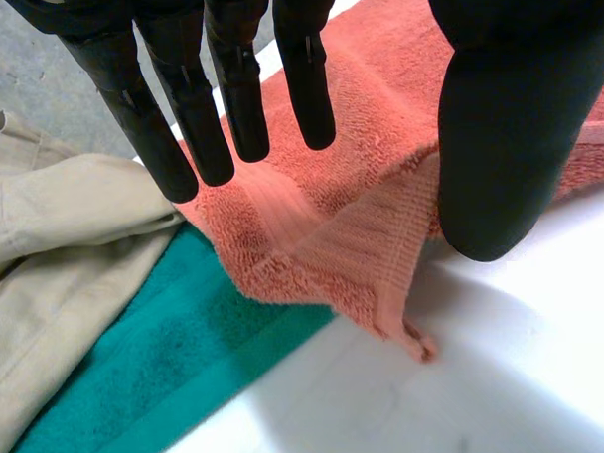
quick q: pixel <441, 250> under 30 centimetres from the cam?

Yes.

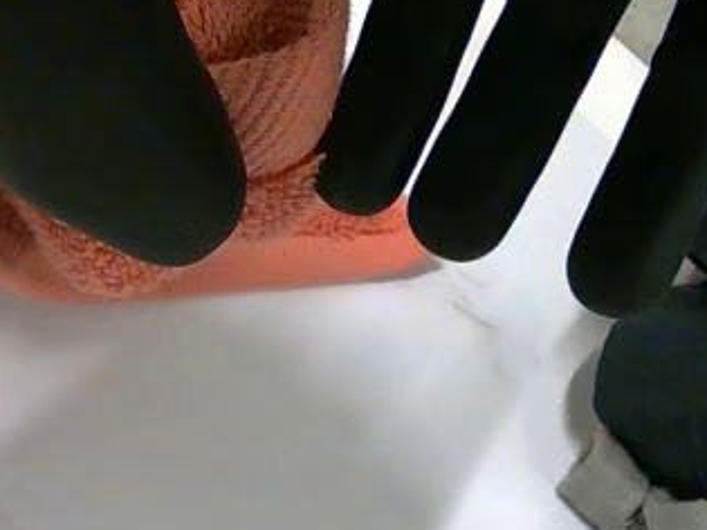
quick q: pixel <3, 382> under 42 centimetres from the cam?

Yes.

